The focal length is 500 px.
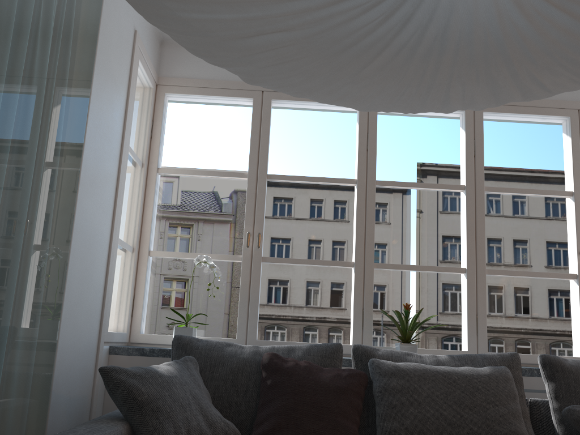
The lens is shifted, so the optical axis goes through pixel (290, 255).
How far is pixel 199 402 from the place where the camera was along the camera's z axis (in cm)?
201

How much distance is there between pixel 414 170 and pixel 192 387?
26647mm

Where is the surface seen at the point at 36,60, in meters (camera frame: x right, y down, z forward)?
(-0.88, -0.67, 1.73)

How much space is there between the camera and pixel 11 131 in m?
1.60

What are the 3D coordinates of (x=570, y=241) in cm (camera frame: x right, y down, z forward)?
(1673, -85, 2991)

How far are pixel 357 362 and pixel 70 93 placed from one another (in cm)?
171

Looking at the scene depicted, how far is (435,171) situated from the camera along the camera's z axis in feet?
175

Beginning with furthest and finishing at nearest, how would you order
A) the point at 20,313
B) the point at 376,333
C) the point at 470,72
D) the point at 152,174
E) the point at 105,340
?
1. the point at 376,333
2. the point at 152,174
3. the point at 105,340
4. the point at 20,313
5. the point at 470,72

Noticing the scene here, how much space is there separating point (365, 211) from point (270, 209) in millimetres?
58232

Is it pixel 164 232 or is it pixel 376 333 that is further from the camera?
pixel 164 232

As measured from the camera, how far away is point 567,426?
7.33 feet

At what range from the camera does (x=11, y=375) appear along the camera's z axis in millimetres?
1678

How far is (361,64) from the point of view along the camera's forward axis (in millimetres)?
1051

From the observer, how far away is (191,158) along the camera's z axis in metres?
30.3

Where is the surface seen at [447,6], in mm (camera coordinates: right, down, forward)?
(284, -447, 901)

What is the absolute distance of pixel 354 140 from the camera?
28386 mm

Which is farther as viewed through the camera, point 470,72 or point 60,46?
point 60,46

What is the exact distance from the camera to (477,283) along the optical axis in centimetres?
306

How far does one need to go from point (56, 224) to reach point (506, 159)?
26.1 meters

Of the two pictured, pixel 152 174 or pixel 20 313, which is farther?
pixel 152 174

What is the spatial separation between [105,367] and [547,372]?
1.99 m

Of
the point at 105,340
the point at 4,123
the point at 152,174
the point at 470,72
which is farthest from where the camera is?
the point at 152,174

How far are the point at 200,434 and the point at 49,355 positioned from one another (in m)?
0.66
